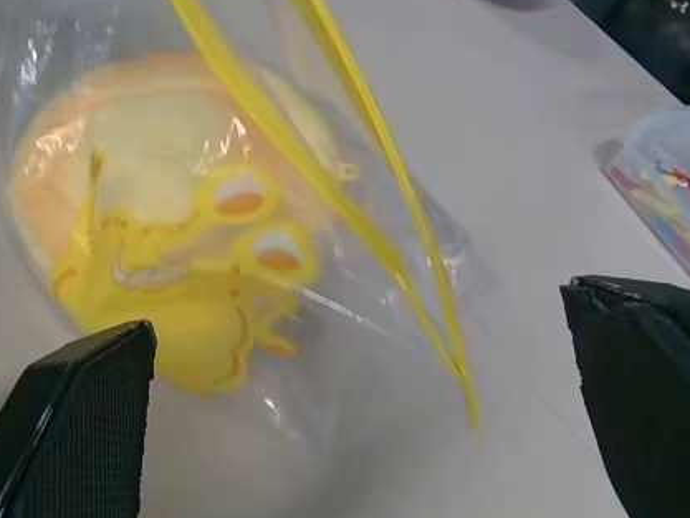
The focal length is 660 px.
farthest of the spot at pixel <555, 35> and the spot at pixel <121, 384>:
the spot at pixel <555, 35>
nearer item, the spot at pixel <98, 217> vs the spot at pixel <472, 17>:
the spot at pixel <98, 217>
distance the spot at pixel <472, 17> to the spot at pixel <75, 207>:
363 mm
